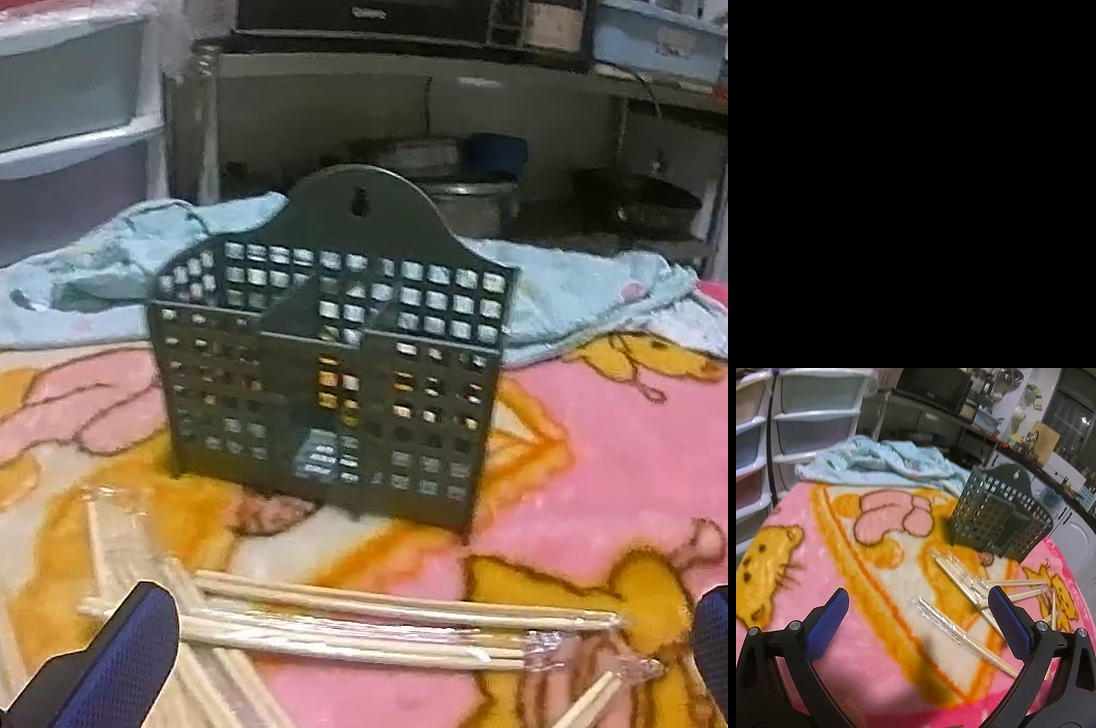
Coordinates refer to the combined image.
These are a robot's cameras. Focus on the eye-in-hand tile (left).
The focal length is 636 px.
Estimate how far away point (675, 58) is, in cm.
111.9
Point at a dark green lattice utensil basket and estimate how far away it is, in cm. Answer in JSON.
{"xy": [330, 369], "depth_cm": 28.5}
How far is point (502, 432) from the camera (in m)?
0.40
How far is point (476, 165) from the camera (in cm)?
113.5
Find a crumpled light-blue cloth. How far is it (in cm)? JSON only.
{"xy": [598, 297], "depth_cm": 55.5}
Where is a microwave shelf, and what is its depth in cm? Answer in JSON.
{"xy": [460, 62], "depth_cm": 83.1}
